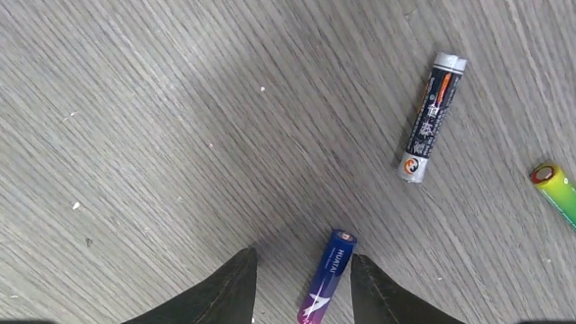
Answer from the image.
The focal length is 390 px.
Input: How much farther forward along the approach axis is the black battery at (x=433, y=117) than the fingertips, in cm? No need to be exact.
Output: 2 cm.
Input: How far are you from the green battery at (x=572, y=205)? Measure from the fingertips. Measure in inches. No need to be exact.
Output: 4 in.
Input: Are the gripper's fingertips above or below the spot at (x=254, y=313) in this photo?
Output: Above.
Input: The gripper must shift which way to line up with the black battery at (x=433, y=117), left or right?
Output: Right.
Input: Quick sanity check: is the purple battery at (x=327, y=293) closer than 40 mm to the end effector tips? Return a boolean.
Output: True
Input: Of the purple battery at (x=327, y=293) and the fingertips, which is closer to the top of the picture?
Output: The fingertips.
